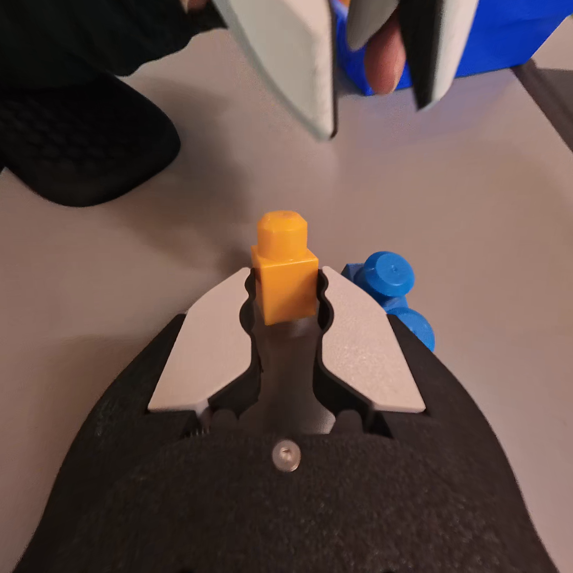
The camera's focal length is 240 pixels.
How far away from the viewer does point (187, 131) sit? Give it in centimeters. About 23.7 cm.
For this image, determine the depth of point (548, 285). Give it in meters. Maybe 0.194 m.
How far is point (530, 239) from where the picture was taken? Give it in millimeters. Its depth is about 212 mm.
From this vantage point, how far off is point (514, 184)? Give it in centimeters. The camera is 24.0 cm from point (514, 184).
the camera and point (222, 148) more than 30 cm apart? no
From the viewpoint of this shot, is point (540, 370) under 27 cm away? yes
